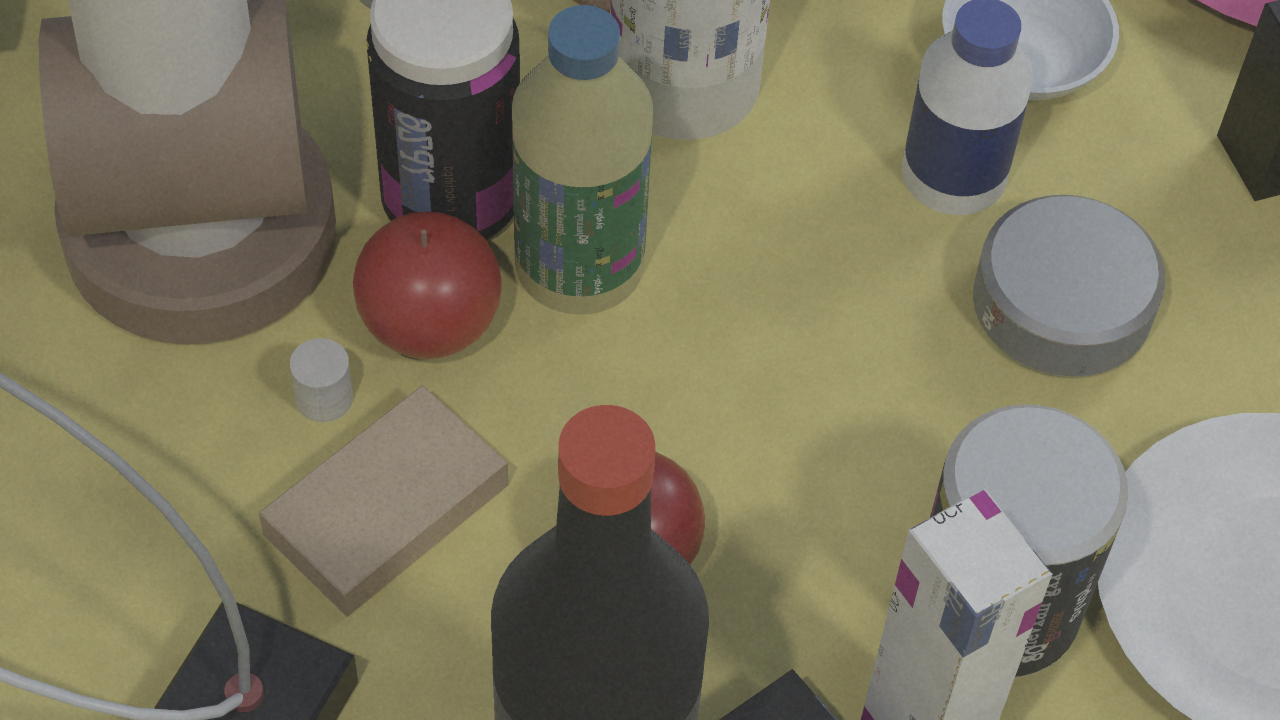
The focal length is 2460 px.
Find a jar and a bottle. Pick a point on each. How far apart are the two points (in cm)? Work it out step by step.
Jar: pixel (445, 107), depth: about 107.1 cm
Bottle: pixel (600, 593), depth: about 80.3 cm
Offset in the image plane: about 20.0 cm
Depth offset = 107.1 - 80.3 = 26.8 cm
Straight-line distance = sqrt(offset in the image plane^2 + depth offset^2) = sqrt(20.0^2 + 26.8^2) = 33.4 cm
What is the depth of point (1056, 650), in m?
1.039
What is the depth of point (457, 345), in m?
1.103
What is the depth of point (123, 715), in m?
0.952
